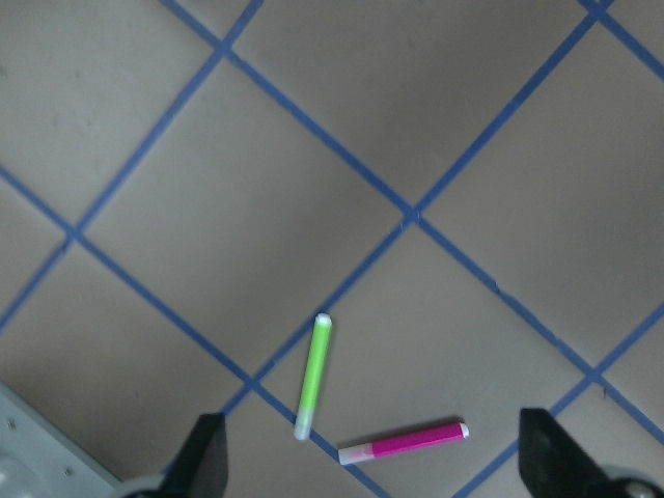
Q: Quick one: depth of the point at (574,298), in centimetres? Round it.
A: 46 centimetres
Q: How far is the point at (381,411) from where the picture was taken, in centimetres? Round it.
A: 49 centimetres
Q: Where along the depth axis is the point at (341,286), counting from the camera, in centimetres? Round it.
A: 48 centimetres
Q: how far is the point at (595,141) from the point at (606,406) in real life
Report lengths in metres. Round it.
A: 0.26 metres
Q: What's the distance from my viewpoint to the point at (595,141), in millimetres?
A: 438 millimetres
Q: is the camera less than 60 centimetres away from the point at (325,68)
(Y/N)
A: Y
